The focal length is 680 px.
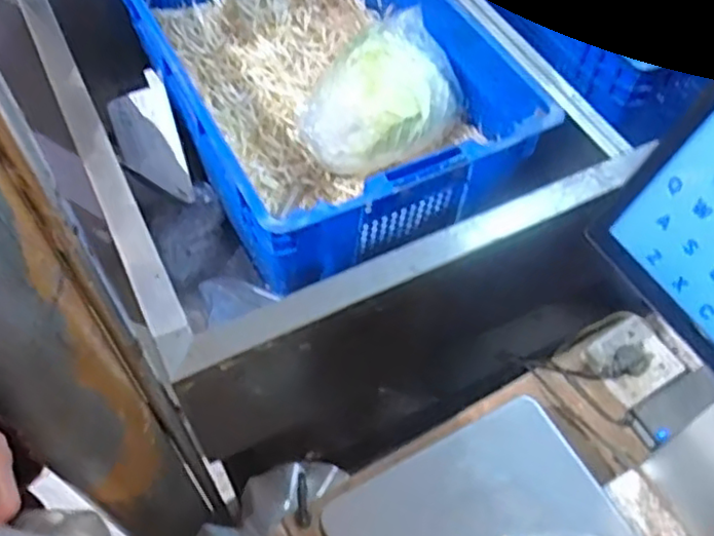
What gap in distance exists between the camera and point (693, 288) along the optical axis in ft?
1.422

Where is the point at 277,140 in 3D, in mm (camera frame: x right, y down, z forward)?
(-126, -204, 1084)

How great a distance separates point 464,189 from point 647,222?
48.9cm

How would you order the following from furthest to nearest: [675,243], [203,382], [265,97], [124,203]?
[265,97] > [124,203] > [203,382] > [675,243]

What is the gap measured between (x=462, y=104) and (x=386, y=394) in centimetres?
65.5

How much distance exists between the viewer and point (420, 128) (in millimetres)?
953

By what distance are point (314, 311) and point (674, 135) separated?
0.425 metres

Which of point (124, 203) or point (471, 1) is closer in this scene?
point (124, 203)

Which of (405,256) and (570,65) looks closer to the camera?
(405,256)

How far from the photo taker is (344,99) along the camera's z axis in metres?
0.960

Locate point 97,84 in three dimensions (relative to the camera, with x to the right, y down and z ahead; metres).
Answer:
(-0.416, -0.293, 1.085)

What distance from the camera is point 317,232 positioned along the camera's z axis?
0.813 meters

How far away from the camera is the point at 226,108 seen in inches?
43.67

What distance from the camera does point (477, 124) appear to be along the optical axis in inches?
39.54

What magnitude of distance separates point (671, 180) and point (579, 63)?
2.159 ft

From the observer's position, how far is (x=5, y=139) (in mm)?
391

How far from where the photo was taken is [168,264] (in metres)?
1.007

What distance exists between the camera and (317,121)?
0.988 meters

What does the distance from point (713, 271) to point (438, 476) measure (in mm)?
351

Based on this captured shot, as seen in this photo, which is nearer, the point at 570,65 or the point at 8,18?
the point at 570,65

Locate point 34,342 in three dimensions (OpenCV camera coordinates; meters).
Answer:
(-0.222, 0.051, 0.467)

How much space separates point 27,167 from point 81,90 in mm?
607

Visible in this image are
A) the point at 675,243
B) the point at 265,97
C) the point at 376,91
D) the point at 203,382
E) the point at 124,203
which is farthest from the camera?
the point at 265,97
